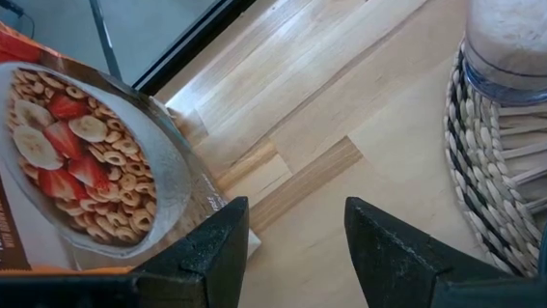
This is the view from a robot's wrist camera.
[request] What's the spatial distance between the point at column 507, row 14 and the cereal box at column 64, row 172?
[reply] Roughly 239 mm.
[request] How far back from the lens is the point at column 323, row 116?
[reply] Roughly 257 mm.
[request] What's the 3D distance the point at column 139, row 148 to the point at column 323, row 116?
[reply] Roughly 146 mm.
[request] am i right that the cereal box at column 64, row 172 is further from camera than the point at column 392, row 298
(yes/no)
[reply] Yes.
